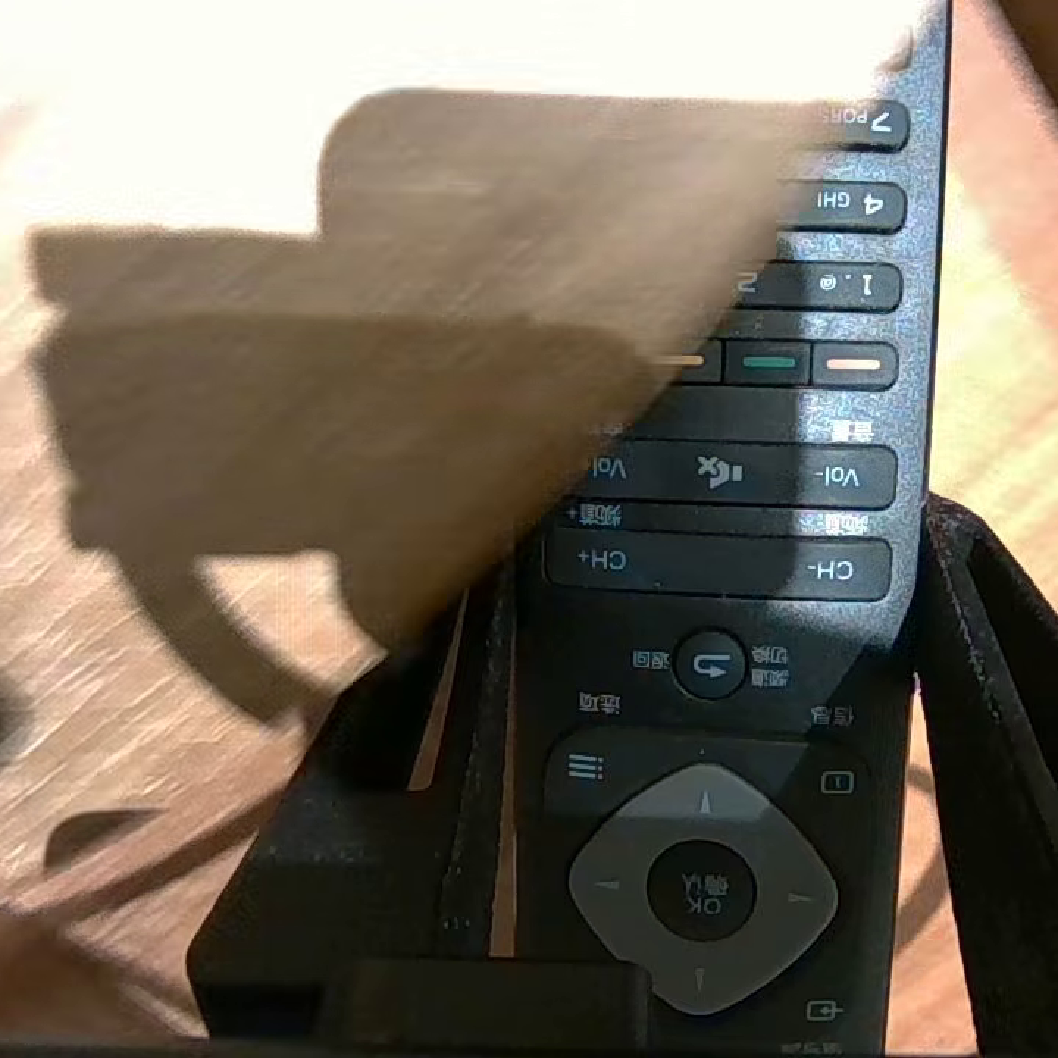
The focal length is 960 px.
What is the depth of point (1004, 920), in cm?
7.4
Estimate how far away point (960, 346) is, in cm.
17.8
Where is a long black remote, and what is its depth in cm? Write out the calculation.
Location: (716, 575)
Endpoints: (559, 509), (919, 534)
Apparent size = sqrt((919 - 559)**2 + (534 - 509)**2) = 361 px
Real size ~ 3.6 cm
Depth = focal length * real size / apparent size = 960 * 3.6 / 361 = 9.6 cm
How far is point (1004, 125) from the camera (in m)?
0.170
